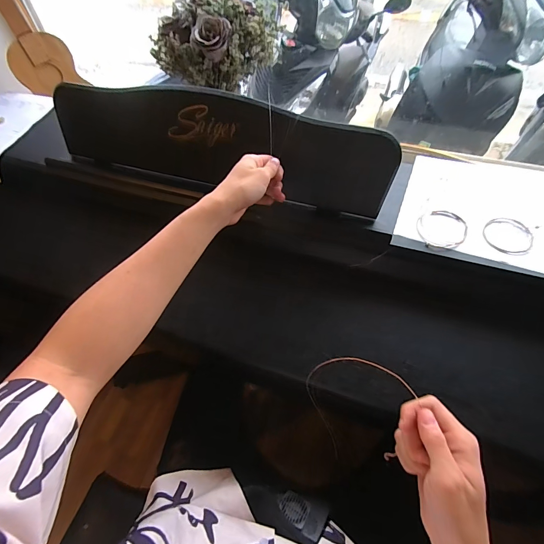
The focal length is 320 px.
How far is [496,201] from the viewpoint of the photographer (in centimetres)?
52.6

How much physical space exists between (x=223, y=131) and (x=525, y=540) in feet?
4.120

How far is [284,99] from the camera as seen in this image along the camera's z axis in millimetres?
1345

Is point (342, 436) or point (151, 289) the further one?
point (342, 436)

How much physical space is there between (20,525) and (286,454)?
2.880 ft

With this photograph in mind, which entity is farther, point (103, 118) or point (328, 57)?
point (328, 57)

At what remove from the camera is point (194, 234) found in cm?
37.8

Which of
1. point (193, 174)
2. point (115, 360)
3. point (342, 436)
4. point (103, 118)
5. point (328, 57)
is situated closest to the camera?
point (115, 360)

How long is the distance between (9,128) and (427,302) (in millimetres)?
914

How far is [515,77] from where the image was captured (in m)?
1.174

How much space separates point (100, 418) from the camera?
1071 millimetres

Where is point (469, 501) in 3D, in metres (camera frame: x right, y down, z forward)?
(0.161, 0.188, 0.267)

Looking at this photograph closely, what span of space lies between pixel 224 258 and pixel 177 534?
36.9 centimetres

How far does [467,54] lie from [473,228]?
1.099 meters

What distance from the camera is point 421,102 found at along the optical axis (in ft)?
4.157

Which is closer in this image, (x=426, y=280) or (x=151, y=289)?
(x=151, y=289)

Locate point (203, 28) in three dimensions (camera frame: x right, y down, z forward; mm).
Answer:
(-117, -411, 553)

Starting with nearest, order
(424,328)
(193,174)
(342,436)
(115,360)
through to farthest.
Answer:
(115,360), (424,328), (342,436), (193,174)

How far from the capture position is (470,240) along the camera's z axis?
487 millimetres

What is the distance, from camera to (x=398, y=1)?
54.32 inches

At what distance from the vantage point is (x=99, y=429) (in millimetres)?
1060

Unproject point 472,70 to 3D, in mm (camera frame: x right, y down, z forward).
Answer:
(672, -678, 1144)

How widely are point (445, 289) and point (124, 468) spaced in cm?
112.5
